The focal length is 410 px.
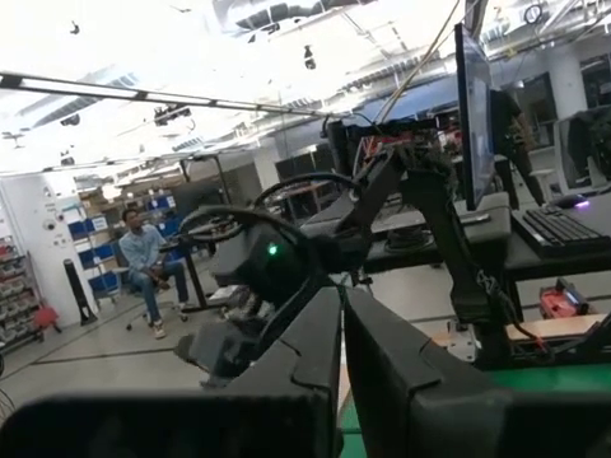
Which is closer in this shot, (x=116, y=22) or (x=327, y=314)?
(x=327, y=314)

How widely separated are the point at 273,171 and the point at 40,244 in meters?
3.060

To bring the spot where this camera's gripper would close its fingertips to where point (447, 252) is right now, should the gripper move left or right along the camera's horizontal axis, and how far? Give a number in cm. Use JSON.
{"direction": "right", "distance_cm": 21.7}

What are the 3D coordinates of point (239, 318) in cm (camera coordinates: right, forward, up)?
(-5.8, 36.0, -7.9)

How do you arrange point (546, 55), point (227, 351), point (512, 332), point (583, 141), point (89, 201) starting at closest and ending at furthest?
1. point (227, 351)
2. point (512, 332)
3. point (583, 141)
4. point (546, 55)
5. point (89, 201)

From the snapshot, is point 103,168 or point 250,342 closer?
point 250,342

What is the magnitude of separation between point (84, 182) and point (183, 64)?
2.188 meters

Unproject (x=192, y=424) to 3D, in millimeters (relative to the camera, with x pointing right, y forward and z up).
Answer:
(-10, 35, -17)

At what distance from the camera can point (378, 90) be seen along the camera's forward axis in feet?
16.779

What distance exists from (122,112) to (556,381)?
565.6 centimetres

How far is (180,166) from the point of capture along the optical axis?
5.347 m

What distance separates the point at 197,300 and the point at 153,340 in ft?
2.490

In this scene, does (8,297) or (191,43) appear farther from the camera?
(8,297)

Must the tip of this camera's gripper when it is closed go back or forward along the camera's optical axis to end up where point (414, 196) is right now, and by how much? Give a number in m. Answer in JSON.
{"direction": "forward", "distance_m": 0.502}

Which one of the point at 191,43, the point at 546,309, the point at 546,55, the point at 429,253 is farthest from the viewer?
the point at 546,55

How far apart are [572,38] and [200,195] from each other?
177.93 inches

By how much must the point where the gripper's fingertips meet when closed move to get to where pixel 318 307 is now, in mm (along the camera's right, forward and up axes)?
(-7, -21, 3)

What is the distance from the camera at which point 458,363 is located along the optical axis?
6.6 cm

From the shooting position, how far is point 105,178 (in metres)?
5.435

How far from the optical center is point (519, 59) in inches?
184.72

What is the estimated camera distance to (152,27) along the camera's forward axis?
3.740 m

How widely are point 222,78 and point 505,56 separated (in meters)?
3.368

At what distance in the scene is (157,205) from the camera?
533.7 cm

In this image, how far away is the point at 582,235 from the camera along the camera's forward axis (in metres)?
0.987

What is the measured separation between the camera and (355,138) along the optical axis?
49.04 inches

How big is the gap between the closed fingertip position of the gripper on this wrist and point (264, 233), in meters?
0.251

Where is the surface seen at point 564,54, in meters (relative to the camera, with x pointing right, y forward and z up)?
(2.891, 4.589, 1.955)
